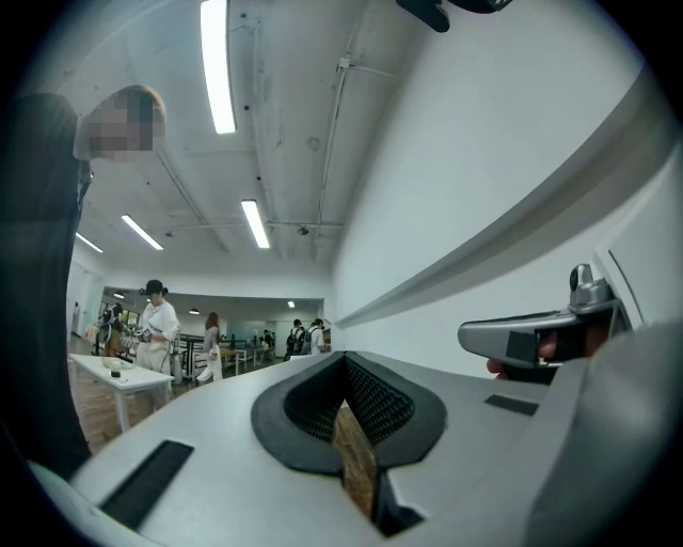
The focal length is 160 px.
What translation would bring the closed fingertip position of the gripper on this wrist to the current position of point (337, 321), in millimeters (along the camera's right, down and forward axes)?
(-115, 940, 3067)

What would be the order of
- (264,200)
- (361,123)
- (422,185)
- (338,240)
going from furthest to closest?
(338,240), (264,200), (361,123), (422,185)

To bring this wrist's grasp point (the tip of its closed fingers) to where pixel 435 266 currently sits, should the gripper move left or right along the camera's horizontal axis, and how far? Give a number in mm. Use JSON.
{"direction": "right", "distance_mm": 504}

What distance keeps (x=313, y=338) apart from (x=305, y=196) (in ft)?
8.085

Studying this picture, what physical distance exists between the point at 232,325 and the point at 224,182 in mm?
4848

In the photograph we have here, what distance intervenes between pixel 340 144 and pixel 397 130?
810 millimetres

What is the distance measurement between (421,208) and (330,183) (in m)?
1.647

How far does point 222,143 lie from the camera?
4.823 feet

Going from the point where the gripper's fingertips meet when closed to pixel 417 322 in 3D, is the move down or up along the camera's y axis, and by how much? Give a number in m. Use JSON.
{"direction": "down", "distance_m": 0.315}

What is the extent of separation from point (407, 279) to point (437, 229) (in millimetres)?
376

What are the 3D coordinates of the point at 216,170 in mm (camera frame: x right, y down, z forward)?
(-1911, -1533, 1812)

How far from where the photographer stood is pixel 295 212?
276.5cm

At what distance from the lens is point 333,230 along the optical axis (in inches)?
119.14

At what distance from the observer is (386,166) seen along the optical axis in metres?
1.246

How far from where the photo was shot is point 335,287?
346.5 cm

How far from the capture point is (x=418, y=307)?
1091 mm

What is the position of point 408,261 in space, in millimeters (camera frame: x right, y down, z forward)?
(419, -70, 993)

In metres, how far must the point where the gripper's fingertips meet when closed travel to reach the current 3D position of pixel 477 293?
0.838

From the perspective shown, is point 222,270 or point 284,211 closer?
point 284,211

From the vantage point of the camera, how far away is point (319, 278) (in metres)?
4.093

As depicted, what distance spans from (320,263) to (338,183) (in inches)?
95.91

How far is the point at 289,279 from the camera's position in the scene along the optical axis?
3917 mm

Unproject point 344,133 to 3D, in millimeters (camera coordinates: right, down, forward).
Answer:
(12, -1540, 1457)

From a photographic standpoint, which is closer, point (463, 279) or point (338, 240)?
point (463, 279)

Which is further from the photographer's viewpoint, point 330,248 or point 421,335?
point 330,248

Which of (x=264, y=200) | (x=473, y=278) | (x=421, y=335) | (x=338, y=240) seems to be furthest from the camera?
(x=338, y=240)

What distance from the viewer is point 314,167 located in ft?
6.468
